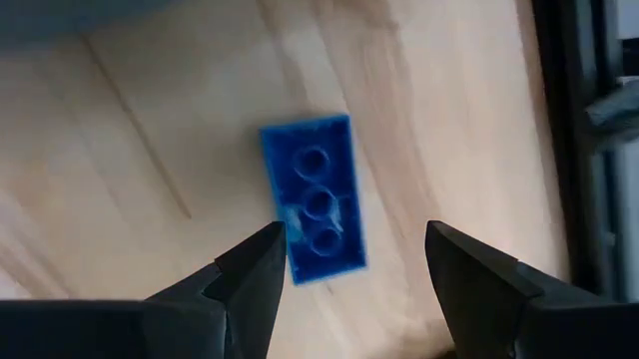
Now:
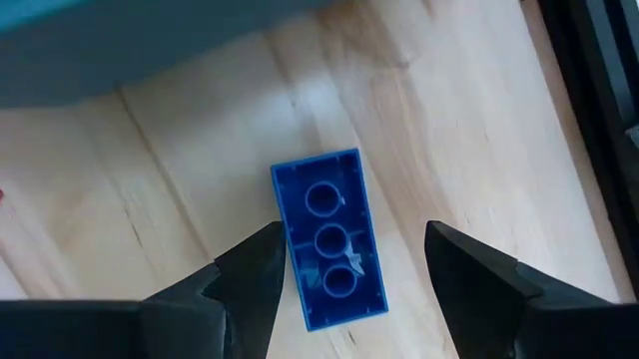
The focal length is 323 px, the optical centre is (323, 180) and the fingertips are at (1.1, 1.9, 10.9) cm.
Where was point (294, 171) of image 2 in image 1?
[284, 135]
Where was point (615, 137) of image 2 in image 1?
[575, 109]
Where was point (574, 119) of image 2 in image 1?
[543, 91]
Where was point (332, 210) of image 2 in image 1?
[321, 174]
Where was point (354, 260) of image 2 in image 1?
[340, 223]
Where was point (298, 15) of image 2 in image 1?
out of view
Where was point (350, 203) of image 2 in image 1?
[338, 169]
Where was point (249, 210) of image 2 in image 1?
[232, 168]
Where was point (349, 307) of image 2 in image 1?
[332, 264]
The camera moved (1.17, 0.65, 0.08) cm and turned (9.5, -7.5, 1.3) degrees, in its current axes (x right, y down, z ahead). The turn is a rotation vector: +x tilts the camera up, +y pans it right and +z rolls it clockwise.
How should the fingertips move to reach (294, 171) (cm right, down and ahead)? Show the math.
In image 1: (284, 135)
Lens distortion: small
With the camera's turn undone = (284, 135) rotated by (-9.5, 7.5, -1.3) degrees = (326, 189)
Parallax in x = 326 - 294 = 32 px
Pixels from centre = 326 - 323 = 3 px
Depth = (focal length * move right - pixels from centre * move ahead) / parallax = (323 * 1.17 - 3 * 0.08) / 32 = (377.91 - 0.24) / 32 = 377.67 / 32 = 11.8 cm
Right of the camera = (x - centre x) * depth / focal length = (294 - 323) * 11.8 / 323 = -1.1 cm
Down from the camera = (y - centre y) * depth / focal length = (171 - 180) * 11.8 / 323 = -0.3 cm
Offset = (right, down, depth) - fingertips = (-1.1, -0.3, 11.8) - (1.1, 1.9, 10.9) = (-2.2, -2.2, 0.9) cm
Between the fingers? no
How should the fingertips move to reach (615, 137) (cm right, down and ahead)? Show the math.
In image 1: (575, 109)
Lens distortion: small
With the camera's turn undone = (575, 109) rotated by (-9.5, 7.5, -1.3) degrees = (642, 152)
Parallax in x = 642 - 615 = 27 px
Pixels from centre = 642 - 323 = 319 px
Depth = (focal length * move right - pixels from centre * move ahead) / parallax = (323 * 1.17 - 319 * 0.08) / 27 = (377.91 - 25.52) / 27 = 352.39 / 27 = 13.1 cm
Right of the camera ≈ 12.0 cm
Down from the camera ≈ -1.8 cm
Offset = (right, down, depth) - fingertips = (12.0, -1.8, 13.1) - (1.1, 1.9, 10.9) = (10.9, -3.7, 2.2) cm
Between the fingers? no
